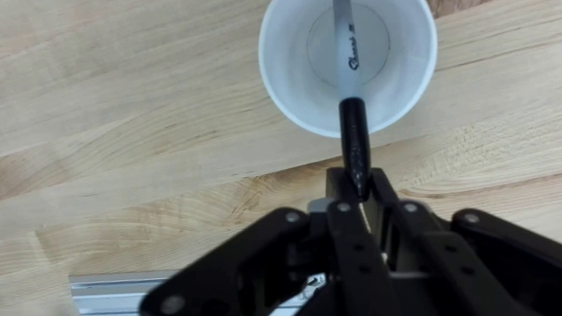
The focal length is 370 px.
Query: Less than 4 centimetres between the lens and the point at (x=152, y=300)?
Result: No
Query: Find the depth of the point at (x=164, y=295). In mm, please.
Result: 87 millimetres from the camera.
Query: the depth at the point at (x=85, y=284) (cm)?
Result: It's 39.9 centimetres away.
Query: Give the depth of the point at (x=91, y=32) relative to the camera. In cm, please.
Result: I'd say 32.2 centimetres.
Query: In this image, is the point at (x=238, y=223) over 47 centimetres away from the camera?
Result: No
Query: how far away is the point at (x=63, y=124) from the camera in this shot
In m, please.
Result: Somewhere near 0.358 metres.
